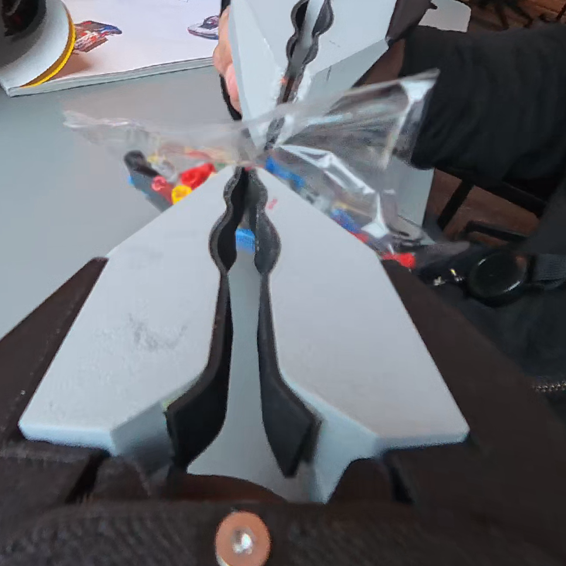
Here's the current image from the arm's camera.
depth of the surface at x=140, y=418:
2.7 inches.
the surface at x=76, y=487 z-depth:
2.4 inches.
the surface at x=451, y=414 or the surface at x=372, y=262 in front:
The surface at x=451, y=414.
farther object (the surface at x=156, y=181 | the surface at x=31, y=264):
The surface at x=31, y=264.
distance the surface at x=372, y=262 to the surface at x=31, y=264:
6.6 inches.
